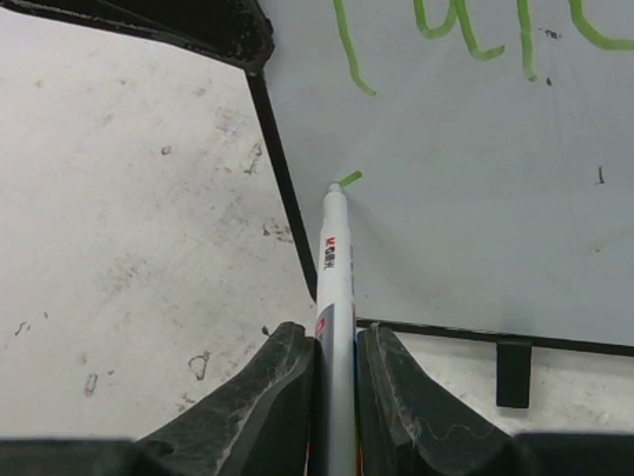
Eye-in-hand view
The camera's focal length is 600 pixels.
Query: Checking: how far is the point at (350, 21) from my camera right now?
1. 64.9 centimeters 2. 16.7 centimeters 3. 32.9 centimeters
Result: 2.
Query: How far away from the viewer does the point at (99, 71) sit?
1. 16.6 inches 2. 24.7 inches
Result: 1.
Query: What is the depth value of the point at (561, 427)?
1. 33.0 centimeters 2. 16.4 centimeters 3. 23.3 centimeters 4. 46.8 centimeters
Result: 3.
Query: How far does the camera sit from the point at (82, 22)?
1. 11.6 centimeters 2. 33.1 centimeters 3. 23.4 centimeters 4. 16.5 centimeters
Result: 4.
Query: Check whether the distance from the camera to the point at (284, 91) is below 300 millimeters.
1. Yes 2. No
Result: 1.
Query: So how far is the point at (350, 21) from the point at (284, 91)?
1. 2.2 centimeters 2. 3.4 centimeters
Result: 2.
